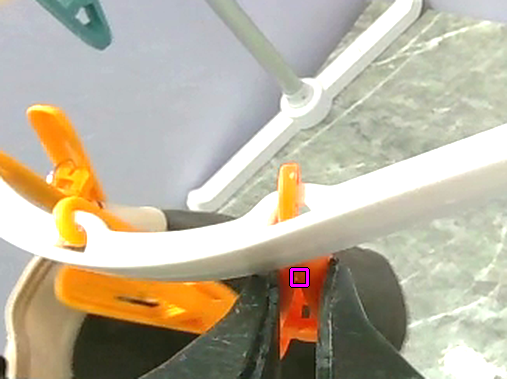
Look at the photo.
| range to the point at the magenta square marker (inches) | 5 |
